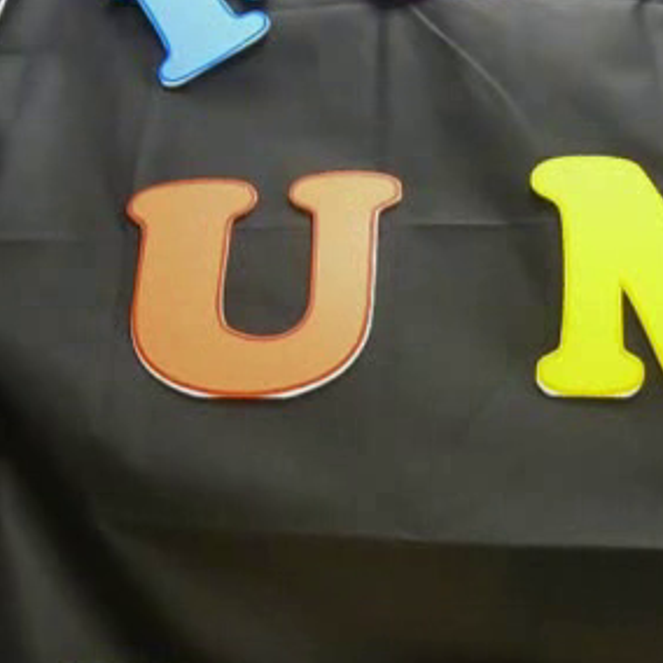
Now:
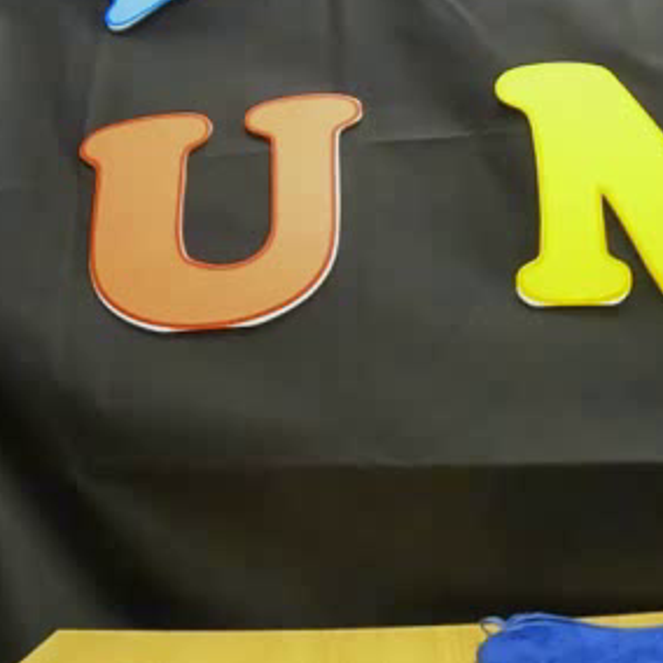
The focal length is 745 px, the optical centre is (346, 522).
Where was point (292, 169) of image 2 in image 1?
[332, 245]
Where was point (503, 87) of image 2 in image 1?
[537, 178]
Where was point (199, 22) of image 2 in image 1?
[250, 85]
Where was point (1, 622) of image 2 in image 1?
[19, 661]
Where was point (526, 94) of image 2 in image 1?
[559, 187]
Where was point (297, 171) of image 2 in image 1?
[336, 248]
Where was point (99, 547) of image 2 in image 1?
[119, 597]
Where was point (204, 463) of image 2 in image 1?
[229, 524]
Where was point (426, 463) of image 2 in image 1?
[439, 537]
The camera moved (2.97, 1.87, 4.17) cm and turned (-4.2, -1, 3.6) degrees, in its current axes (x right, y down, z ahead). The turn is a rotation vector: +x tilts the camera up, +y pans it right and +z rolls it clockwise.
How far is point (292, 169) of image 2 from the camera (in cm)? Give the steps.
Same point in image 1: (332, 245)
Lens distortion: too large to triangulate
Depth ≈ 68.0 cm
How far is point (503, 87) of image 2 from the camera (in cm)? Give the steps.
Same point in image 1: (537, 178)
Lens distortion: too large to triangulate
Depth ≈ 62.3 cm
